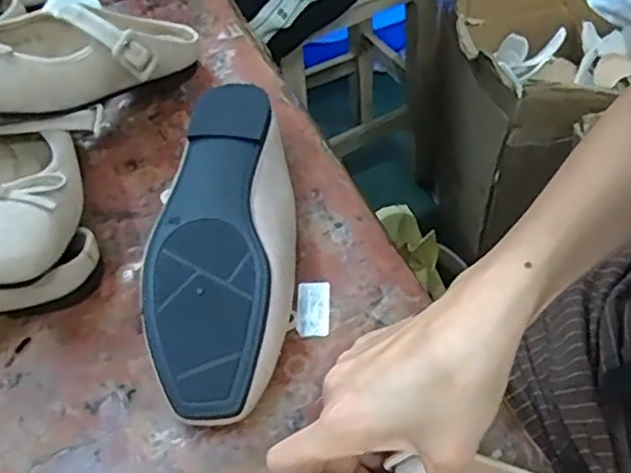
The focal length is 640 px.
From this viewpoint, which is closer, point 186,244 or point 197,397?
point 197,397

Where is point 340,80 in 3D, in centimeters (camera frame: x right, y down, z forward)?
(5.5, -33.4, 138.1)

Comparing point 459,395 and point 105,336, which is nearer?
point 459,395

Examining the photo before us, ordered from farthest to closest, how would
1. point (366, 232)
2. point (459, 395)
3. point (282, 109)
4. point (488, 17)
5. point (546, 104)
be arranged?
1. point (488, 17)
2. point (546, 104)
3. point (282, 109)
4. point (366, 232)
5. point (459, 395)

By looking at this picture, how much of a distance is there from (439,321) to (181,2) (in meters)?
0.458

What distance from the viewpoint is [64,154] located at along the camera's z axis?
1.412 feet

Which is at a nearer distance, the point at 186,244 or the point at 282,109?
the point at 186,244

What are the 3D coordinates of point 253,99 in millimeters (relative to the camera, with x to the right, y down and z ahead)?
(-44, -98, 464)

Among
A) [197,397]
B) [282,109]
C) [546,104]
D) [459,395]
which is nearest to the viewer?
[459,395]

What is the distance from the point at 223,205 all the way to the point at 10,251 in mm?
123

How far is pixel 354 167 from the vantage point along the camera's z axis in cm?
129.1

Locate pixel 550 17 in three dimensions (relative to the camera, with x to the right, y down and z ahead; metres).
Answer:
(0.462, -0.430, 1.251)

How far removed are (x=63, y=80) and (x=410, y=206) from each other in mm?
954

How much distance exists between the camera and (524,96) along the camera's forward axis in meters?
0.849

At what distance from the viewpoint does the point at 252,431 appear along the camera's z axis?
363 millimetres

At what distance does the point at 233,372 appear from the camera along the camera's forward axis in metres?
0.354

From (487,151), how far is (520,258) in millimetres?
685

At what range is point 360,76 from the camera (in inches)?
55.30

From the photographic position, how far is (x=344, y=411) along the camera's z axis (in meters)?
0.292

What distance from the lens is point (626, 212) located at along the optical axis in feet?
1.066

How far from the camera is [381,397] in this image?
0.947 feet

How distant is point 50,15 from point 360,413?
38.4 cm
